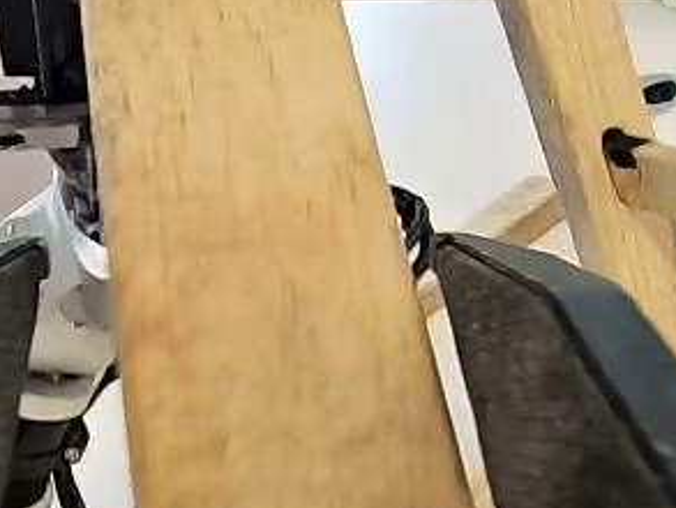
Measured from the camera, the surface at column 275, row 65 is 9.7 cm away.
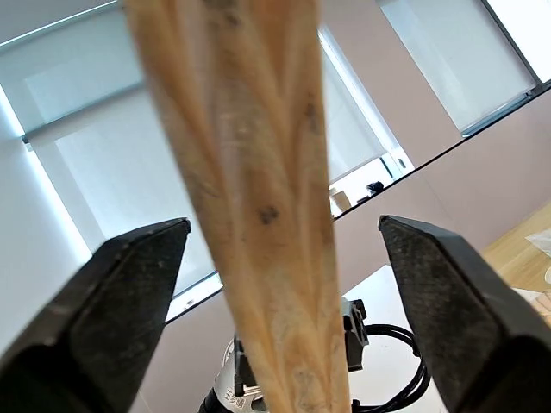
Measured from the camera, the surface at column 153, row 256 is 7.6 cm away.
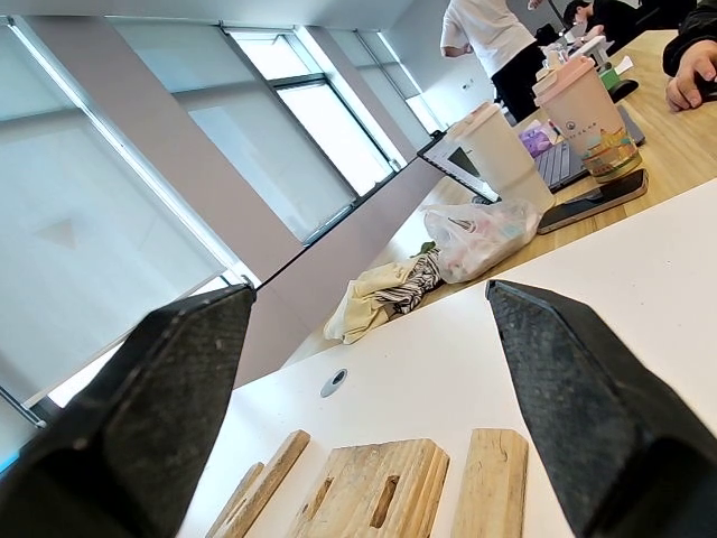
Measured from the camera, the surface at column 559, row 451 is 6.9 cm away.
